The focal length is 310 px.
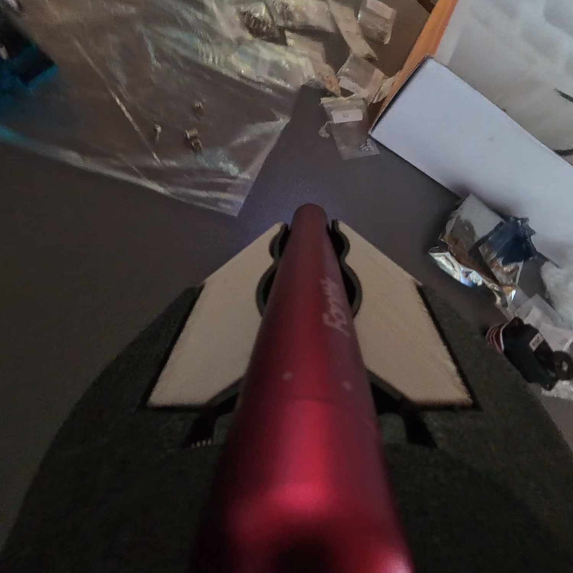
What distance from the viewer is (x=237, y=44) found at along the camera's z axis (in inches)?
9.95

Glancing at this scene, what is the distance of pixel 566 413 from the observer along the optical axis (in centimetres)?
25.9

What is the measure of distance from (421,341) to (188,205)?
0.190m

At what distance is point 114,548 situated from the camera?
1.87 inches

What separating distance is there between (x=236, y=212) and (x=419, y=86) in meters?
0.165

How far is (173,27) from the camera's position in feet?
0.795

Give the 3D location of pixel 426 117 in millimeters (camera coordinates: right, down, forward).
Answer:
(114, -137, 227)

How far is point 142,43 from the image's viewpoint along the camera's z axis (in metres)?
0.233

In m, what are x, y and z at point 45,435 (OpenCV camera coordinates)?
(-0.123, 0.075, 0.180)

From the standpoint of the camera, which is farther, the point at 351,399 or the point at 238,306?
the point at 238,306

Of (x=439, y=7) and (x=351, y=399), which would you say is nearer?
(x=351, y=399)

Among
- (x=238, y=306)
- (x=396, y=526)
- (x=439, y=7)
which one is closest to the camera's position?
(x=396, y=526)

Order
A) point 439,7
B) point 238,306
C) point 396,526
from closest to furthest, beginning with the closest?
1. point 396,526
2. point 238,306
3. point 439,7

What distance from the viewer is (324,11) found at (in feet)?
0.938

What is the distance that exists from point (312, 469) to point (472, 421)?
0.124 feet

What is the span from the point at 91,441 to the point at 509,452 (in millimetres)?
76

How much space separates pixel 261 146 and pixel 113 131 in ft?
0.340

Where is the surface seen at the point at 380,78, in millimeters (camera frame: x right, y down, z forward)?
(95, -209, 281)

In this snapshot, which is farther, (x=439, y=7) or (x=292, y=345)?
(x=439, y=7)

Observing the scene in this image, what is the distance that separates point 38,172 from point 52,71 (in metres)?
0.076

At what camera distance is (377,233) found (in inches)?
9.90

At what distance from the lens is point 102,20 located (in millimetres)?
230

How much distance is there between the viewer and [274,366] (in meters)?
0.055
